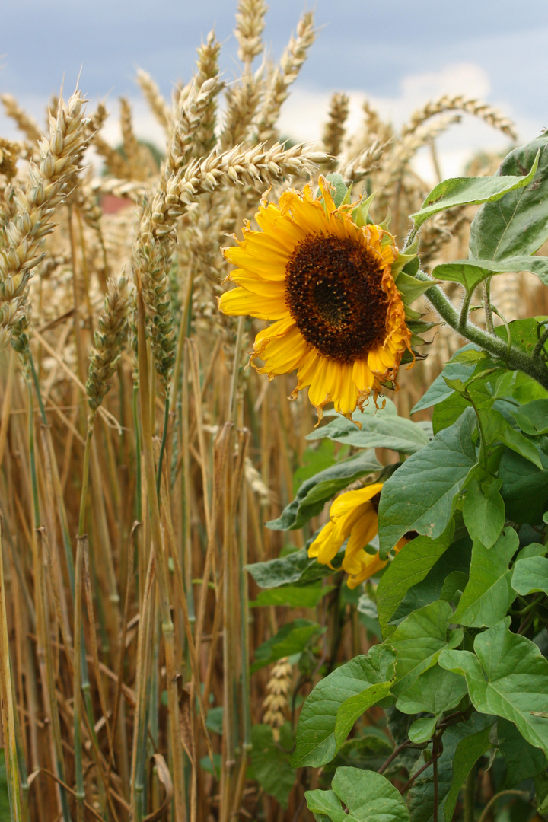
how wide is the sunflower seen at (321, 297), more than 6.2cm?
yes
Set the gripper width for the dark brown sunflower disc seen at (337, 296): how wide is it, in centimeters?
about 7.6cm
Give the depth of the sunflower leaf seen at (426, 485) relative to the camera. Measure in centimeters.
about 54.9cm
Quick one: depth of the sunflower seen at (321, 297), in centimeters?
about 57.1cm
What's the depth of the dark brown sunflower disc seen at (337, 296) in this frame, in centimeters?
about 56.0cm
